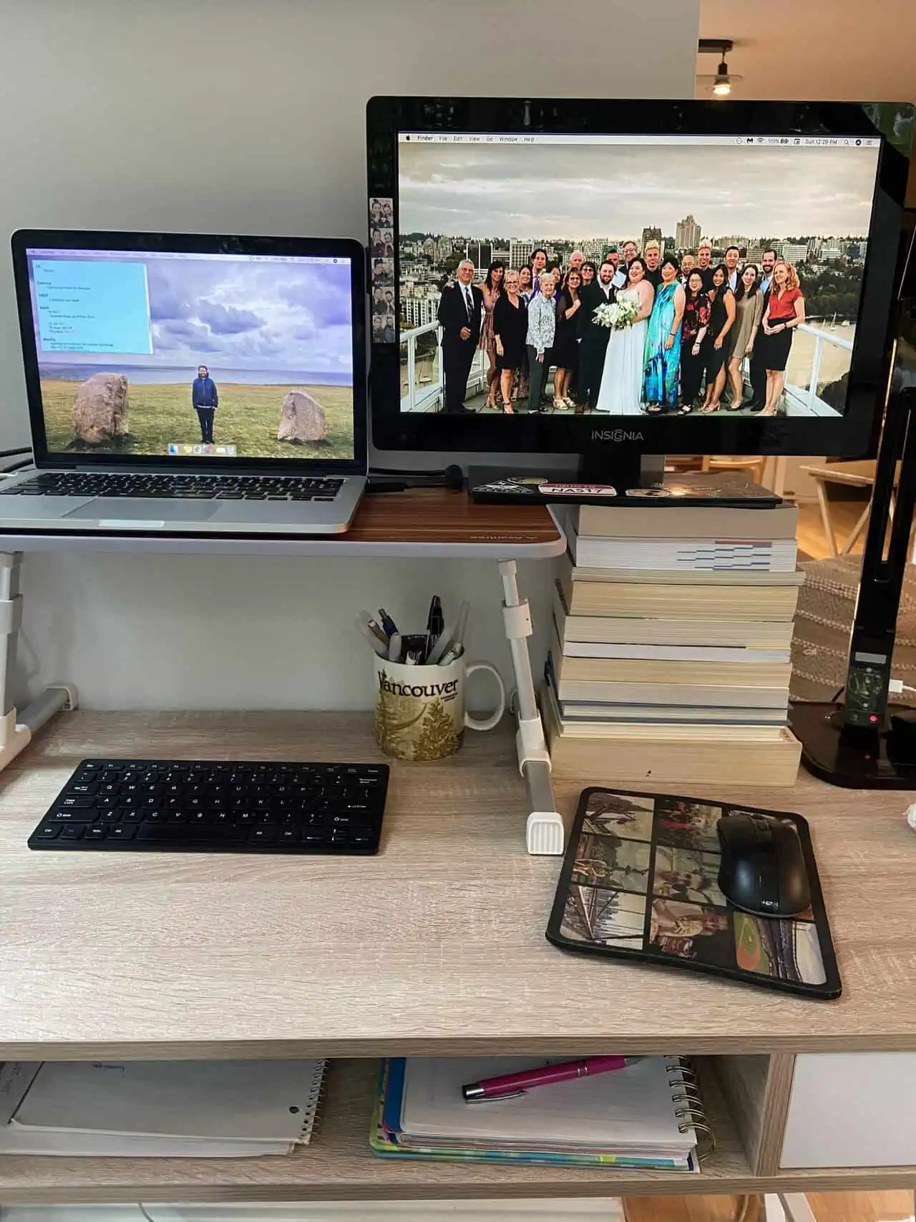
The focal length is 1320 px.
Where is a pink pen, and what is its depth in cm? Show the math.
Location: (541, 1078)
Opposite edges: (461, 1094), (637, 1057)
Span in the image = √((637 - 461)² + (1094 - 1057)²) = 180 px
Actual span ≈ 13.9 cm
Distance = focal length · actual span / span in the image = 1320 · 13.9 / 180 = 101.9 cm
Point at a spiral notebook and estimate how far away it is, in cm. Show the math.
Location: (544, 1116)
Opposite edges: (380, 1111), (705, 1118)
Span in the image = √((705 - 380)² + (1118 - 1111)²) = 325 px
Actual span ≈ 24.7 cm
Distance = focal length · actual span / span in the image = 1320 · 24.7 / 325 = 100.3 cm
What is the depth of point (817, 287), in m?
1.150
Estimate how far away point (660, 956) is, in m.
0.993
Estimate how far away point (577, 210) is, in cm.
113.8
